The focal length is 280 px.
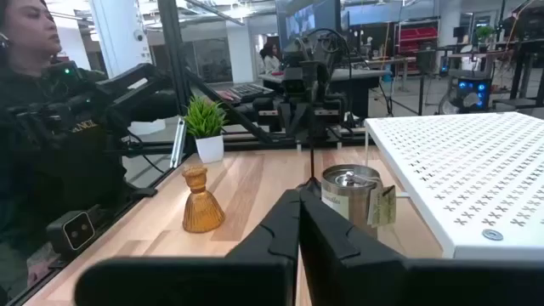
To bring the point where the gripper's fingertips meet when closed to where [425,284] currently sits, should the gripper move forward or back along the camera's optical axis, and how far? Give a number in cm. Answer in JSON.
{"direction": "back", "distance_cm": 7.3}

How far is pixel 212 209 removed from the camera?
0.433 meters

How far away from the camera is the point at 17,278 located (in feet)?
1.156

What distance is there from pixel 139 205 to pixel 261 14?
3.786 metres

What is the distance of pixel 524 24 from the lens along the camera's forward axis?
3.113m

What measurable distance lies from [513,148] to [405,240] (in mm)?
167

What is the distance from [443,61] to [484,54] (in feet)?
1.713

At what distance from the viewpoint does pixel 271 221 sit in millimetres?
76

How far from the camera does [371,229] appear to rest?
13.96 inches

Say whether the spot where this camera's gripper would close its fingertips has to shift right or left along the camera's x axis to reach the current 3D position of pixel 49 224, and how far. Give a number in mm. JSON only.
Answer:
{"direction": "left", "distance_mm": 313}

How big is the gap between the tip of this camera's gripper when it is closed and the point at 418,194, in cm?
12.4

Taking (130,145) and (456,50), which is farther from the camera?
(456,50)

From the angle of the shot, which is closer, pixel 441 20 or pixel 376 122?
pixel 376 122

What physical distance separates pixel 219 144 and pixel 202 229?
1.051 feet

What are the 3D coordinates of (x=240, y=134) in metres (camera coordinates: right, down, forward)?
(-0.105, -0.067, 0.869)

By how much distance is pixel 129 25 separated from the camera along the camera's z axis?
250.7 centimetres

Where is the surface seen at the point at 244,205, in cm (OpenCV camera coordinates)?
(-5.2, 8.7, 49.3)

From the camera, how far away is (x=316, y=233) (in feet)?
0.244

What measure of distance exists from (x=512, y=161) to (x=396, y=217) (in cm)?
20.3

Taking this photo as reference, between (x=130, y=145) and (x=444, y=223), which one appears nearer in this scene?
(x=444, y=223)

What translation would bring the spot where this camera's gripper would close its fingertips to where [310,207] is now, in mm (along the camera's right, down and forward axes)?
(1, -3, -23)

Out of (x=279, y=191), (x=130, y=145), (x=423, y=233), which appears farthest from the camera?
(x=130, y=145)

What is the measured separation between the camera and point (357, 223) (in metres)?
0.346

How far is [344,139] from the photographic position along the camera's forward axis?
2.484ft

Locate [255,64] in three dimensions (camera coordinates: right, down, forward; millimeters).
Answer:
(-256, -1294, 3898)

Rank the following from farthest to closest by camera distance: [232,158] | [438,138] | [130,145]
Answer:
[130,145] → [232,158] → [438,138]

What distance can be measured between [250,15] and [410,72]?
2340 millimetres
